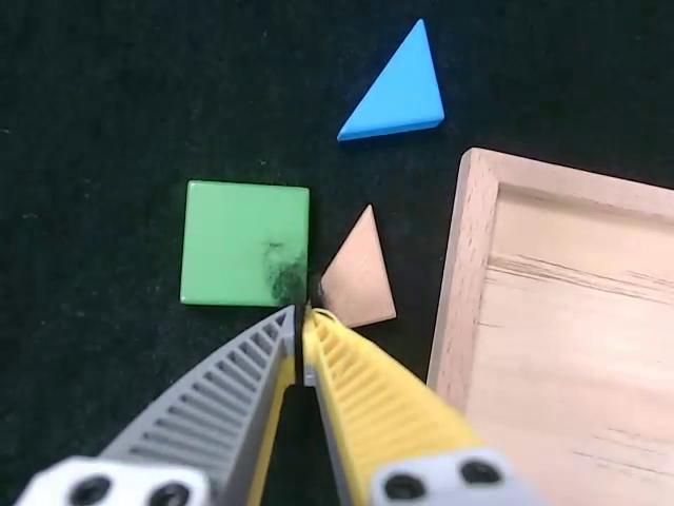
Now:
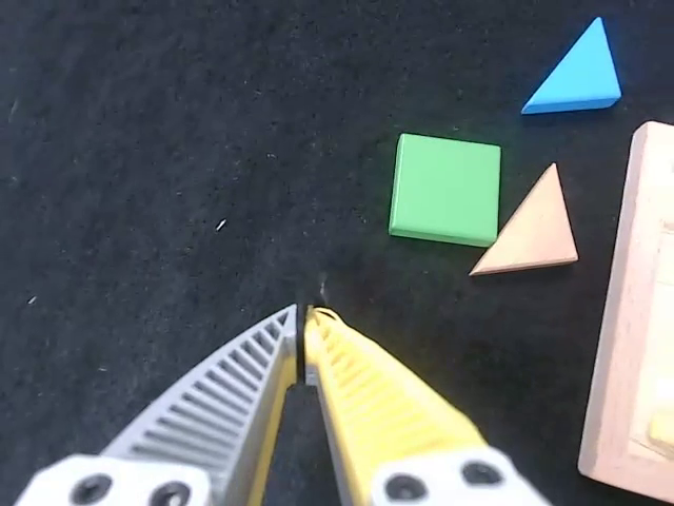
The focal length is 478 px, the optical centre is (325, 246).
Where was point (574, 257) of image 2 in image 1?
[392, 314]
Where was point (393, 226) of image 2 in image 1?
[185, 298]
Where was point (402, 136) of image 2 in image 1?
[191, 184]
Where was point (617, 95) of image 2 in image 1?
[440, 116]
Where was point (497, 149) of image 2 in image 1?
[305, 191]
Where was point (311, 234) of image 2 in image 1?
[90, 312]
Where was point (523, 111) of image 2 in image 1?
[339, 137]
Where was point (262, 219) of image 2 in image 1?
[26, 299]
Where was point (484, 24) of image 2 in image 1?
[293, 26]
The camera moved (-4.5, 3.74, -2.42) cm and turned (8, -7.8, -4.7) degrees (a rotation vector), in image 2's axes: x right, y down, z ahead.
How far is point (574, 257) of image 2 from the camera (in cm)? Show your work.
In image 1: (392, 314)
Lens distortion: small
Corrected for the turn = (392, 314) rotated by (-8, 7.8, 4.7) degrees = (454, 395)
Parallax in y = 395 - 257 = 138 px
Pixels from centre = 395 - 246 = 149 px
Depth = (focal length * move down - pixels from centre * move ahead) / parallax = (478 * 3.74 - 149 * (-2.42)) / 138 = (1787.72 - (-360.58)) / 138 = 2148.3 / 138 = 15.6 cm
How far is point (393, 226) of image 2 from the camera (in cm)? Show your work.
In image 1: (185, 298)
Lens distortion: small
Corrected for the turn = (185, 298) rotated by (-8, 7.8, 4.7) degrees = (245, 355)
Parallax in x = 245 - 393 = -148 px
Pixels from centre = 245 - 325 = -80 px
Depth = (focal length * move right - pixels from centre * move ahead) / parallax = (478 * (-4.5) - (-80) * (-2.42)) / (-148) = (-2151 - 193.6) / (-148) = -2344.6 / (-148) = 15.8 cm
